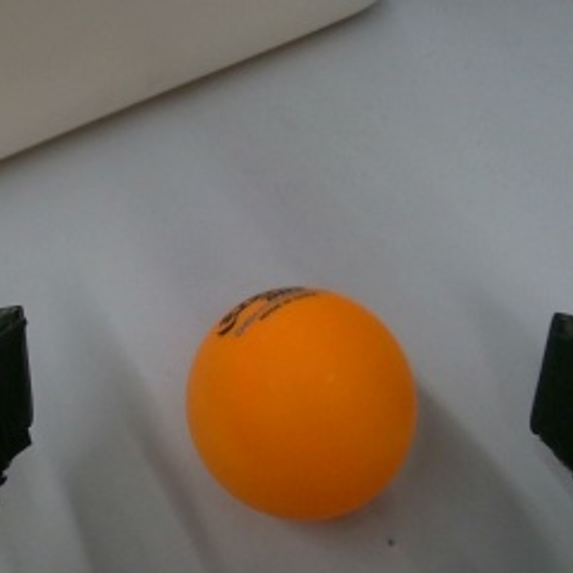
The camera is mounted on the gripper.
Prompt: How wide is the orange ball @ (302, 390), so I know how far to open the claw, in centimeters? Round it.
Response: Roughly 4 centimeters.

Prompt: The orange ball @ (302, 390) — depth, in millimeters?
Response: Roughly 78 millimeters.

